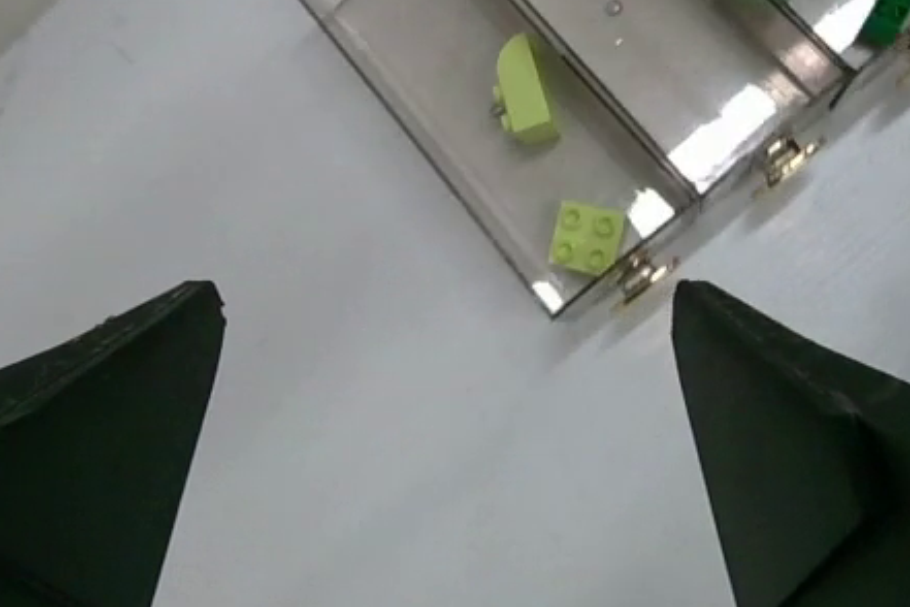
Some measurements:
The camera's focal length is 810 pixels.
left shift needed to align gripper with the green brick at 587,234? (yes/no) No
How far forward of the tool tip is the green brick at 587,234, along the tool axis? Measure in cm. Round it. 15 cm
